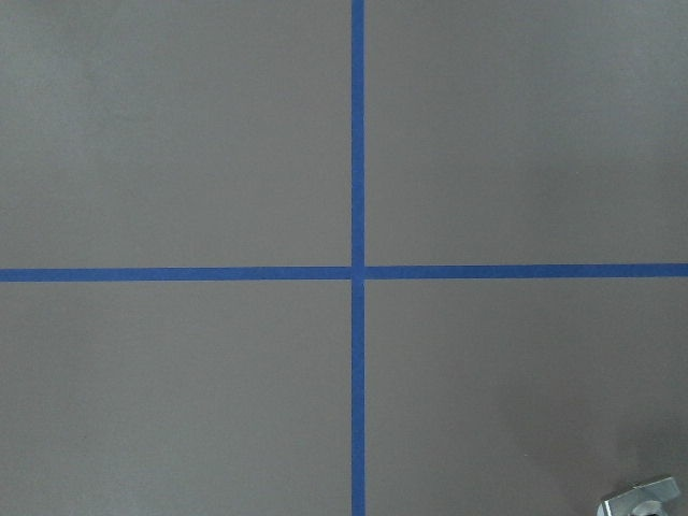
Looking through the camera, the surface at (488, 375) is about 38 centimetres away.
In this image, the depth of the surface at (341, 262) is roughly 39 centimetres.
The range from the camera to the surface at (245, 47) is 40 centimetres.
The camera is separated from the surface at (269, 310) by 39 centimetres.
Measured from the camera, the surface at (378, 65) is 40 centimetres away.
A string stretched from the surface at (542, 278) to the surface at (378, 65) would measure 21 centimetres.
